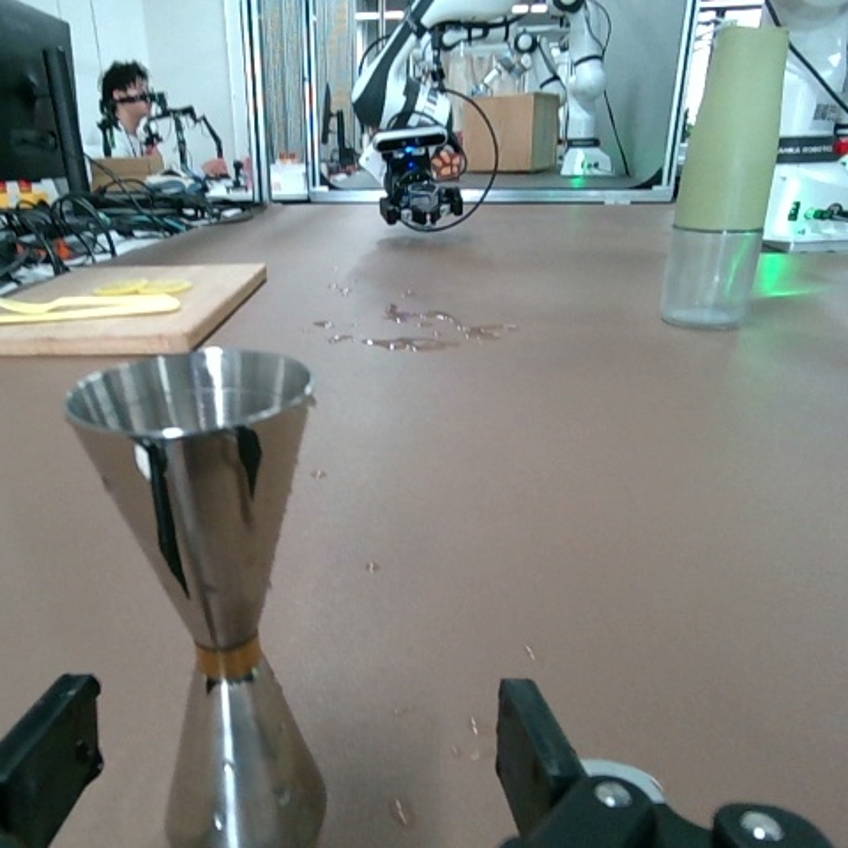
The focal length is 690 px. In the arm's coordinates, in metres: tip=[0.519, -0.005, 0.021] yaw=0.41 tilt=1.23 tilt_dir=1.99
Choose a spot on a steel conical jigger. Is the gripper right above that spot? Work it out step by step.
Steel conical jigger: pixel (189, 437)
Spot straight below the gripper: (305, 732)
Gap right in the picture ≈ -0.012 m
Gap up in the picture ≈ -0.021 m, ignoring height (the point only appears above the landing spot because of the viewpoint)
Picture right, in the arm's axes = (cos(yaw), sin(yaw)) = (cos(0.41), sin(0.41)) = (0.917, 0.399)
Picture up, in the arm's axes = (-sin(yaw), cos(yaw)) = (-0.399, 0.917)
Move = gap right × picture right + gap up × picture up = -0.012 × (0.917, 0.399) + (-0.021) × (-0.399, 0.917) = (-0.003, -0.024) m
New position = tip + move = (0.519, -0.005) + (-0.003, -0.024) = (0.516, -0.029) m
Length of the move = √((-0.003)² + (-0.024)²) = 0.024 m
Lined up (within 0.02 m)? 0.024 ≥ 0.02, so no
